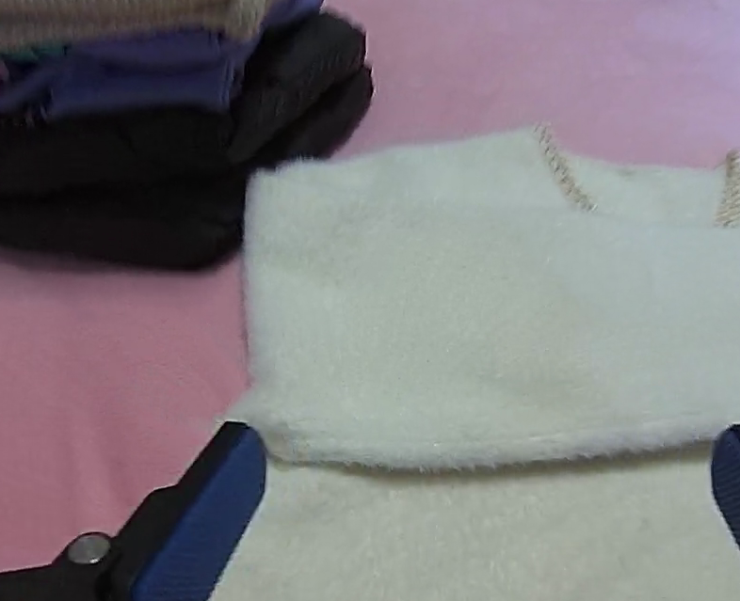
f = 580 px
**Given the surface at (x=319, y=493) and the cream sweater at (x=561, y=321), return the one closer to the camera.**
the surface at (x=319, y=493)

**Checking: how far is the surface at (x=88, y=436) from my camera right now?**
approximately 288 mm

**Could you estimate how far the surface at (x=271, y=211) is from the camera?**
approximately 351 mm

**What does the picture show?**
A gripper with blue-padded fingers is at a fuzzy cream garment on a pink surface, beside a stack of folded clothes.

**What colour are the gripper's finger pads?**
Dark blue

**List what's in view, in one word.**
Clothes

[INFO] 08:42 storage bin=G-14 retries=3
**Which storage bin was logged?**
The storage bin logged was G-14.

